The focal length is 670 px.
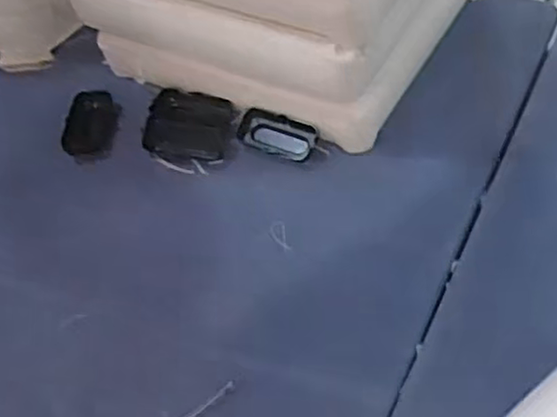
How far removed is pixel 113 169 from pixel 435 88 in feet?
1.553

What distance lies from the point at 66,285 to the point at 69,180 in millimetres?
174

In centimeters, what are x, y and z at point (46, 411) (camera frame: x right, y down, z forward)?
(-26.6, 23.8, 81.4)

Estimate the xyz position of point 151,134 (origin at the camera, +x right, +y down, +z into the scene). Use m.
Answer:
(-0.177, -0.104, 1.009)

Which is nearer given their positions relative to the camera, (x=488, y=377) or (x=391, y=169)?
(x=488, y=377)

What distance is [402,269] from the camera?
2.661 ft

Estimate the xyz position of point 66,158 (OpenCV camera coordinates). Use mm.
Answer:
(-297, -68, 1022)

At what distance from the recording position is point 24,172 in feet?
3.390

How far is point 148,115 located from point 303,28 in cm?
30.5

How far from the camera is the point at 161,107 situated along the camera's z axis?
102.9cm

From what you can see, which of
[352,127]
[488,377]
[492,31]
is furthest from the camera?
[492,31]

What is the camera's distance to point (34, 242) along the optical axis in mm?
944

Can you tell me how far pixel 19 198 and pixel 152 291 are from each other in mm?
266

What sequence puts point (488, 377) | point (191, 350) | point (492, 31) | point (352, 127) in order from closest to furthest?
point (488, 377) → point (191, 350) → point (352, 127) → point (492, 31)

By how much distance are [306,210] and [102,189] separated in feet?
0.957

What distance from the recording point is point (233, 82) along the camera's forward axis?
0.998 metres

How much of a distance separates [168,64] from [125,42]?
0.072 m

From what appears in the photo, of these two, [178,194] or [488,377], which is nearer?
[488,377]

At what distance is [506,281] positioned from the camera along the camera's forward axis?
764mm

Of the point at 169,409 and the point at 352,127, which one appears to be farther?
the point at 352,127

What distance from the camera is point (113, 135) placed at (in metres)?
1.033

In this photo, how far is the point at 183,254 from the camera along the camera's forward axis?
2.940 feet

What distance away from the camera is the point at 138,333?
849 millimetres
